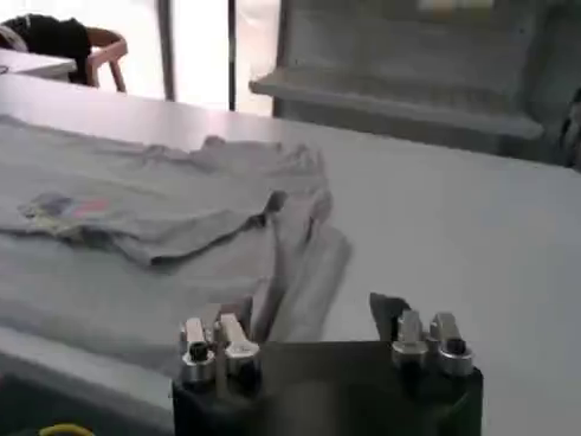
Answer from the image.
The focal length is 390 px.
In this image, the depth of the surface at (517, 351) is roughly 288 mm.
The scene depth at the surface at (441, 245) is 409 mm.
Between the surface at (430, 187) and the surface at (14, 45), the one more in the foreground is the surface at (430, 187).
The distance between the camera and the surface at (194, 222) comes out to 406 mm.
Seen from the camera, of the surface at (341, 184) and the surface at (33, 307) the further one is the surface at (341, 184).
Between the surface at (517, 351) and the surface at (14, 45), the distance is 2180 mm.
